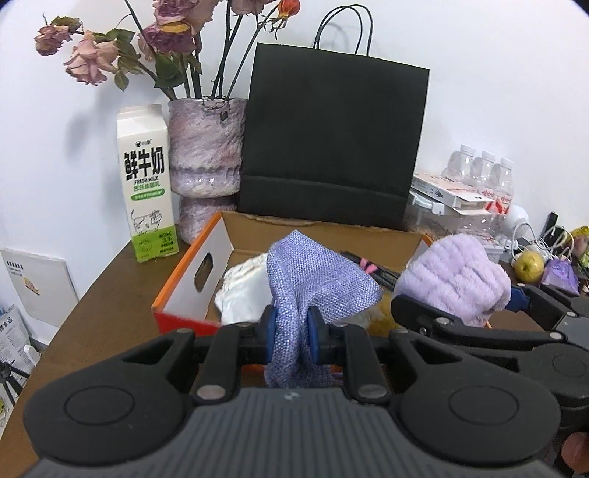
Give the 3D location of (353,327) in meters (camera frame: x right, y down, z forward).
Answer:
(0.024, 0.032, 0.101)

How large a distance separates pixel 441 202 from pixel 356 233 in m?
0.149

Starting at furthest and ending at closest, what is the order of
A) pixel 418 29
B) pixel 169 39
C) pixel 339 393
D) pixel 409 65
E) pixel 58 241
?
pixel 58 241 → pixel 418 29 → pixel 409 65 → pixel 169 39 → pixel 339 393

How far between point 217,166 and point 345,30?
1.078ft

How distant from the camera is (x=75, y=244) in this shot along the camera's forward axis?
22.13 inches

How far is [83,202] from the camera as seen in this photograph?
1.664ft

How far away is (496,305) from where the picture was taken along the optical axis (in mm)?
131

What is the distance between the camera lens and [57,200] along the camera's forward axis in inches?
19.69

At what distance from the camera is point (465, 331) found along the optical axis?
0.337 feet

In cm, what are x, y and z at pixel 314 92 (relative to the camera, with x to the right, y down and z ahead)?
(3.0, -20.7, 33.3)

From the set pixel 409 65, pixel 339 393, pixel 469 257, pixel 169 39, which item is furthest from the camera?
pixel 409 65

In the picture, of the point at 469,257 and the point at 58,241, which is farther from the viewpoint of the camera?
the point at 58,241

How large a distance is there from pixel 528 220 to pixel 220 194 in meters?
0.655

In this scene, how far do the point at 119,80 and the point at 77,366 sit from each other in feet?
1.135

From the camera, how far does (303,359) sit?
129 mm

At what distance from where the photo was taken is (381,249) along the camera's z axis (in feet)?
1.373

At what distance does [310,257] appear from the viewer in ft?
0.592

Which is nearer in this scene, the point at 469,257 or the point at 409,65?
the point at 469,257

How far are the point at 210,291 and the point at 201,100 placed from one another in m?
0.249

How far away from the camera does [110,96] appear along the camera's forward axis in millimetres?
403

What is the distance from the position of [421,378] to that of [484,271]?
110 millimetres

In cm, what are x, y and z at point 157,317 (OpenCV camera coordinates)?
(-11.5, 6.1, 20.8)

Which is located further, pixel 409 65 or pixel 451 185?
pixel 451 185
